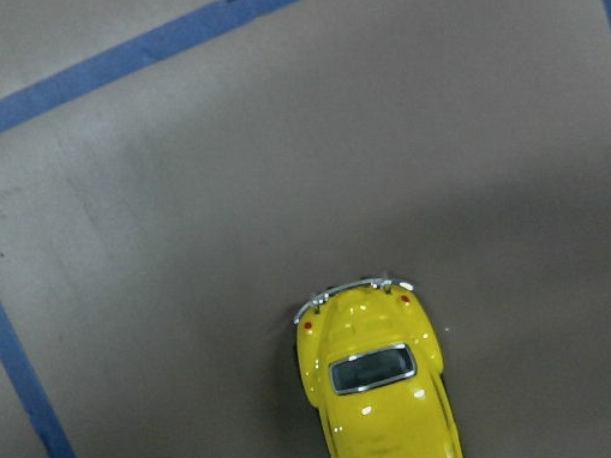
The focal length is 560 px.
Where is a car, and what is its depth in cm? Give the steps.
Position in the image: (370, 360)
Edge pixels: (326, 445), (450, 411)
Span in the image = √((450 - 326)² + (445 - 411)²) = 129 px
True span ≈ 4.0 cm
Distance from the camera = focal length × true span / span in the image = 560 × 4.0 / 129 = 17.4 cm
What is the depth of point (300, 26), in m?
0.179
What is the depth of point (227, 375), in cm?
20.1
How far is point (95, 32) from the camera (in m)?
0.182
